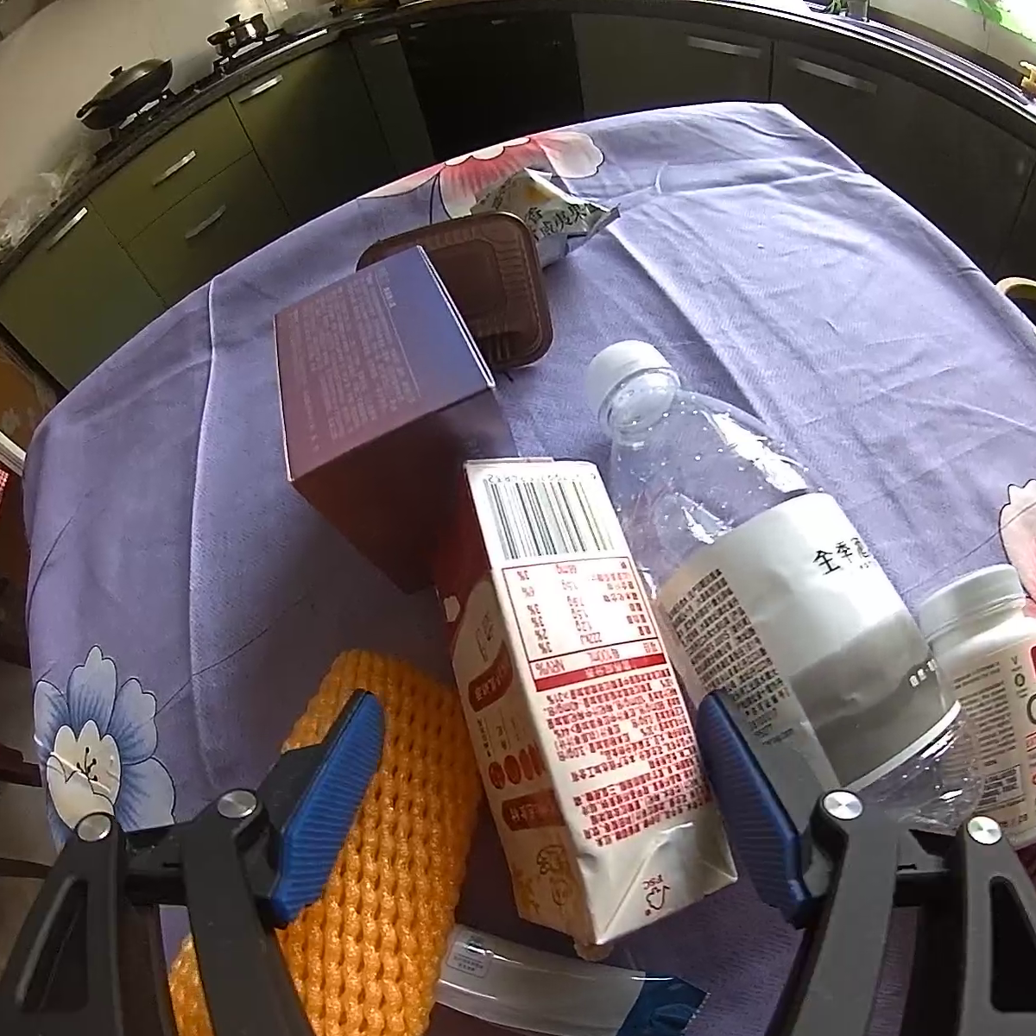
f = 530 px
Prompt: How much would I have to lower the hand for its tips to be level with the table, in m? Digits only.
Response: 0.031

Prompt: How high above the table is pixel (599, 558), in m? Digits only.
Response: 0.055

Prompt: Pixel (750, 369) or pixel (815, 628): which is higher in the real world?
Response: pixel (815, 628)

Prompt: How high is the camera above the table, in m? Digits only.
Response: 0.164

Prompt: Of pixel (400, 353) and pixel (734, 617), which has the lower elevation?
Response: pixel (734, 617)

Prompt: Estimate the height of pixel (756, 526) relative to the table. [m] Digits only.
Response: 0.054

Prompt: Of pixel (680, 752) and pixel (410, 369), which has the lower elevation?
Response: pixel (680, 752)

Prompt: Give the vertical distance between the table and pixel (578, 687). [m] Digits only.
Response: 0.059

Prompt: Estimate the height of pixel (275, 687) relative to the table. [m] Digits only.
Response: 0.000

